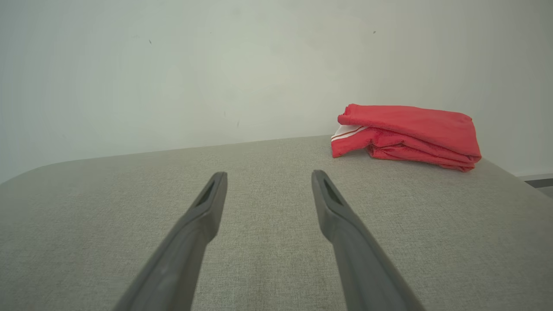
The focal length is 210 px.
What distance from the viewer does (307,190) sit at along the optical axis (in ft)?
0.956

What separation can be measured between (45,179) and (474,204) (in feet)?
2.311

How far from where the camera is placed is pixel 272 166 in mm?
356

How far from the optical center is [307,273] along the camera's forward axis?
19.3cm

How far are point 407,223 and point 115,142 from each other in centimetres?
81.0

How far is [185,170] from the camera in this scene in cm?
37.0

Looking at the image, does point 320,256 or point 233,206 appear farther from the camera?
point 233,206

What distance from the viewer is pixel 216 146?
471 mm

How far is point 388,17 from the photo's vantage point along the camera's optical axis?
0.511 meters

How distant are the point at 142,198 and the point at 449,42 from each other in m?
0.779

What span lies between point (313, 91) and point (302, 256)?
50.2 cm

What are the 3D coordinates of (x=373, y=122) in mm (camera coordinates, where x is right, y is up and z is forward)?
(154, 79, 336)

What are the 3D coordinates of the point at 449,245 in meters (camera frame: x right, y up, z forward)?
(0.171, -0.073, 0.205)

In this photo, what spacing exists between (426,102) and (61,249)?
0.827m

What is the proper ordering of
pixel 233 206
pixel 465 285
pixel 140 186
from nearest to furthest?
pixel 465 285 < pixel 233 206 < pixel 140 186

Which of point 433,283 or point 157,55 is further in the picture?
point 157,55

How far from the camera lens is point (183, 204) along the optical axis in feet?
0.937

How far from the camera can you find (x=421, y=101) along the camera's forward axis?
60.3 centimetres

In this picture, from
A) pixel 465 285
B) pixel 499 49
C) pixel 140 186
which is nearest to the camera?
pixel 465 285

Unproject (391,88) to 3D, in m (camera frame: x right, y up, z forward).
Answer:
(0.319, 0.232, 0.589)

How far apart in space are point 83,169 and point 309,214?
46.7 cm

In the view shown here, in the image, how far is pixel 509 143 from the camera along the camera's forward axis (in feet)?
2.131
